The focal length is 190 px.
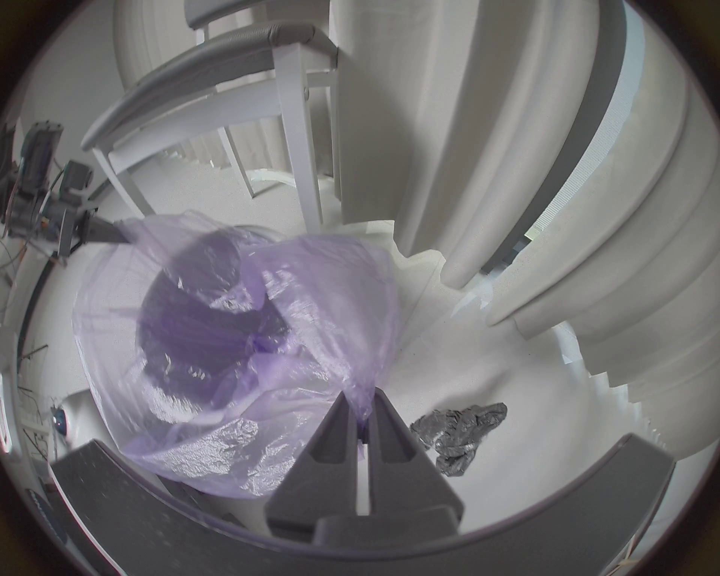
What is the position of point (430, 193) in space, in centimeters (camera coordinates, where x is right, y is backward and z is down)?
(12.5, -31.1, -16.7)

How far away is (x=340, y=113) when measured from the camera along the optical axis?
0.927 feet

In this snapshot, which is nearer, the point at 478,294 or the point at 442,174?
the point at 442,174

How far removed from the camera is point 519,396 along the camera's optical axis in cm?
32.4

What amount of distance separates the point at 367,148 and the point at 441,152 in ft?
0.553

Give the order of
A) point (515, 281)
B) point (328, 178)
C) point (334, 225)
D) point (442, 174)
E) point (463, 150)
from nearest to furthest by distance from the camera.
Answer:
point (463, 150) → point (442, 174) → point (515, 281) → point (334, 225) → point (328, 178)

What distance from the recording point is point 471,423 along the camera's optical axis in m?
0.198

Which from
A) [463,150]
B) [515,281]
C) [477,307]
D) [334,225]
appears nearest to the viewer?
[463,150]

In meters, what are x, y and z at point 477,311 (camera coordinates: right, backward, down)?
(0.291, -0.436, 0.056)

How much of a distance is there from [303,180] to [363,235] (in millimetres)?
353

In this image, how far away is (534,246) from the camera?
288 millimetres

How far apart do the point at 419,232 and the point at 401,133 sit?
20.9cm

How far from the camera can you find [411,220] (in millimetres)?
388

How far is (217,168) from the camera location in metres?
0.757

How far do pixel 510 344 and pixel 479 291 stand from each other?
0.518 ft

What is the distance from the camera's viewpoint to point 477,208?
0.947 feet

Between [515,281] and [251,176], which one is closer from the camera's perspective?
[515,281]

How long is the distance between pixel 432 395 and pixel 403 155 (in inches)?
19.47

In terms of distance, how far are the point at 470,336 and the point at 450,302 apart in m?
0.095

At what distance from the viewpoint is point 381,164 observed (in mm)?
378

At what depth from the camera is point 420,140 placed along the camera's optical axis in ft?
0.950

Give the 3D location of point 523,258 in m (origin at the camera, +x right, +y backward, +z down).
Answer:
(0.334, -0.323, -0.061)
